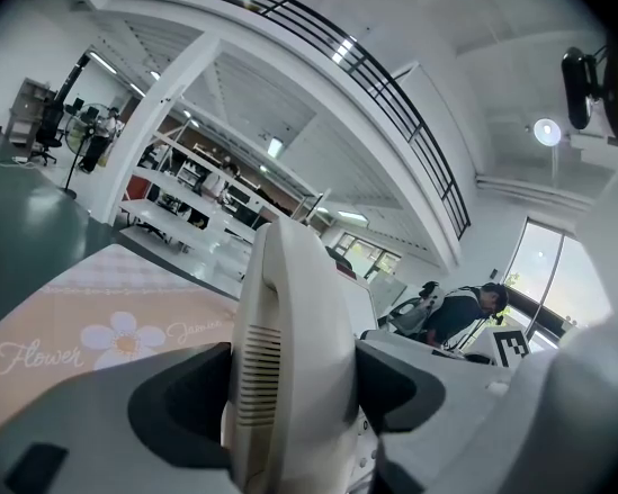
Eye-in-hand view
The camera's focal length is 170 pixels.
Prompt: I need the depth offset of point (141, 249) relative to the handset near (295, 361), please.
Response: The additional distance from the camera to point (141, 249), beyond the handset near (295, 361), is 1.39 m.

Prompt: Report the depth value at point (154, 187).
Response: From where the picture was taken, point (154, 187) is about 1.78 m away.

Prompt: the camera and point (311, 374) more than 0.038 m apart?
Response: yes

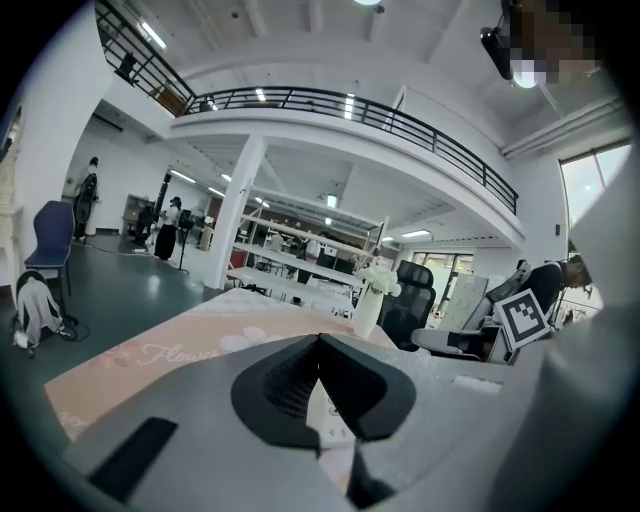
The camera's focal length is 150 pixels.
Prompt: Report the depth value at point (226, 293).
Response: From where the picture was taken, point (226, 293) is about 0.55 m away.

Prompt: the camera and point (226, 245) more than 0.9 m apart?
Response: yes

